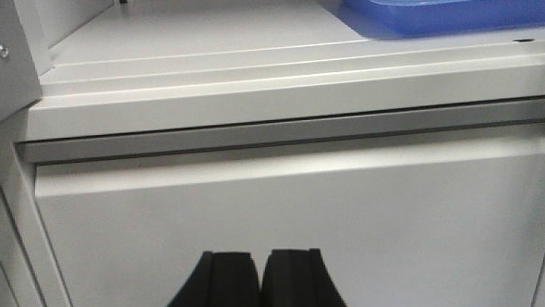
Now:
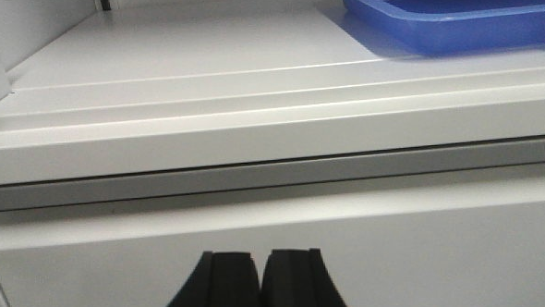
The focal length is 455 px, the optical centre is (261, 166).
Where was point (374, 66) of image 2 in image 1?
[360, 45]
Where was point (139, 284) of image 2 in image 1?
[160, 228]
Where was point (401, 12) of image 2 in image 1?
out of view
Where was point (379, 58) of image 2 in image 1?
[365, 39]
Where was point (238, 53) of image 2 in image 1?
[244, 36]
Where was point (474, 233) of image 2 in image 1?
[443, 184]
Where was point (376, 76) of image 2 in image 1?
[361, 51]
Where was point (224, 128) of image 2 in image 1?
[234, 92]
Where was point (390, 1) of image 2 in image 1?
out of view
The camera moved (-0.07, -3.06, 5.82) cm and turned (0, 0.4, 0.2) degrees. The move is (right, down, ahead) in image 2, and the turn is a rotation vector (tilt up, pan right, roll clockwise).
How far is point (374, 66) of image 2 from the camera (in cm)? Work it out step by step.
Match in image 1: (360, 45)
Lens distortion: small
Corrected for the turn = (360, 45) rotated by (0, -0.4, -0.2) degrees = (356, 45)
Shift in y = 45 − 66 = -21 px
Pixels from centre = 45 − 166 = -121 px
Depth = (focal length × move down − pixels from centre × move ahead) ÷ shift = (455 × (-3.06) − (-121) × 5.82) ÷ (-21) = (-1392.3 − (-704.22)) ÷ (-21) = -688.08 ÷ (-21) = 32.8 cm
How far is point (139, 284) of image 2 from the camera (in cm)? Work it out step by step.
Match in image 1: (160, 228)
Lens distortion: small
Corrected for the turn = (160, 228) rotated by (0, -0.4, -0.2) degrees = (157, 228)
Shift in y = 228 − 284 = -56 px
Pixels from centre = 228 − 166 = 62 px
Depth = (focal length × move down − pixels from centre × move ahead) ÷ shift = (455 × (-3.06) − 62 × 5.82) ÷ (-56) = (-1392.3 − 360.84) ÷ (-56) = -1753.14 ÷ (-56) = 31.3 cm
